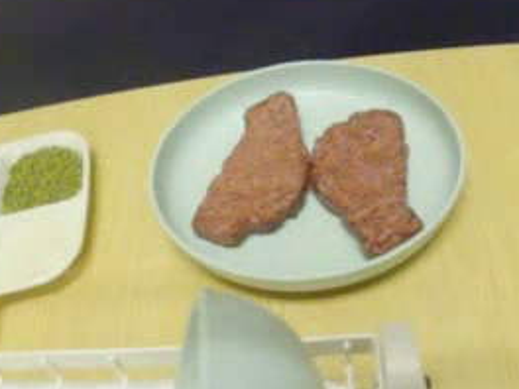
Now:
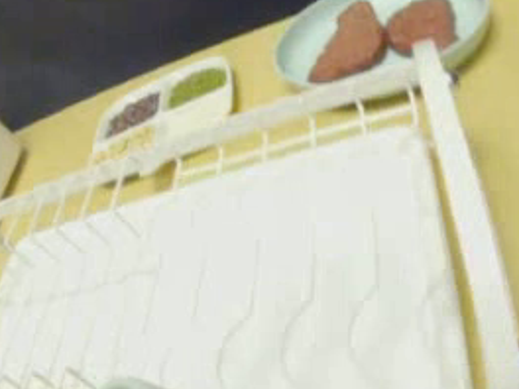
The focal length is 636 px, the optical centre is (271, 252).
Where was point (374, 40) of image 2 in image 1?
[294, 175]
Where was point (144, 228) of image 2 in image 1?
out of view
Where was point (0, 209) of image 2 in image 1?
out of view
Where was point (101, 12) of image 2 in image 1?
out of view
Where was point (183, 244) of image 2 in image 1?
out of view
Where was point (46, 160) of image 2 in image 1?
out of view
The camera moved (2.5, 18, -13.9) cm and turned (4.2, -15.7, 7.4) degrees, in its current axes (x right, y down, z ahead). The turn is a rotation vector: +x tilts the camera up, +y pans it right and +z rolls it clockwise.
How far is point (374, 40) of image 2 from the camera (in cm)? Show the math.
Same point in image 1: (294, 175)
Lens distortion: too large to triangulate
Depth by eye ≈ 55.8 cm
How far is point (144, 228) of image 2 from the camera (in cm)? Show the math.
Same point in image 1: out of view, so can't triangulate
Depth by eye ≈ 49.4 cm
